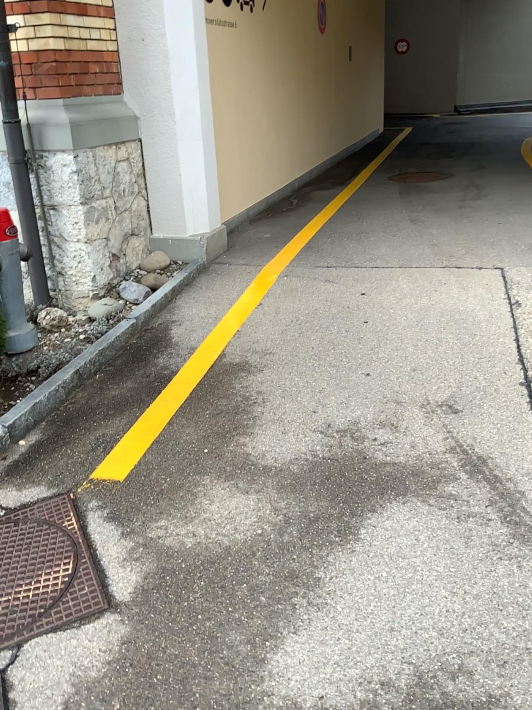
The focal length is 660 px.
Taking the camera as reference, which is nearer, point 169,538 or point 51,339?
point 169,538

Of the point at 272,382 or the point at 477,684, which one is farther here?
the point at 272,382

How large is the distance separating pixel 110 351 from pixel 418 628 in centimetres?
242

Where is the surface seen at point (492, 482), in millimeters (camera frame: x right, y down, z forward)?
(845, 474, 2486)

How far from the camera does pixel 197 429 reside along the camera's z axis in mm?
3013

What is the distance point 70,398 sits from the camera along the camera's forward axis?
334cm

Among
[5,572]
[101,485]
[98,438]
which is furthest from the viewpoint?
[98,438]

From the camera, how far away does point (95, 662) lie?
6.23 ft

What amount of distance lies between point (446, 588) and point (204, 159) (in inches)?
148

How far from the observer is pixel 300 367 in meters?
3.49

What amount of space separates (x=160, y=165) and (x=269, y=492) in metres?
3.16

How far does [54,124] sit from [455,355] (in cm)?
286

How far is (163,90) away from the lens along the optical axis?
4.69m

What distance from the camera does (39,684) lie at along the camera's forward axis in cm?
185

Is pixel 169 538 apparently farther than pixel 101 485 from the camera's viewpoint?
No

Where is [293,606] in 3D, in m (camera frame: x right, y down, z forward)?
(0.08, 0.76, 2.02)

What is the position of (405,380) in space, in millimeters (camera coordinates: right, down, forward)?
(693, 122, 3281)

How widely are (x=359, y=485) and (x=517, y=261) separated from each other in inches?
112

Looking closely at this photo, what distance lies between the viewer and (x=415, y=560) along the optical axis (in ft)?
7.07

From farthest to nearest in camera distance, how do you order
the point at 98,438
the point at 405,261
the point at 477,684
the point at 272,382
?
the point at 405,261 > the point at 272,382 > the point at 98,438 > the point at 477,684

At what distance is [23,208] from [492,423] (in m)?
3.16

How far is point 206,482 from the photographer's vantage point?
2643 mm

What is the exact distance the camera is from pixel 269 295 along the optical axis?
4.46 metres
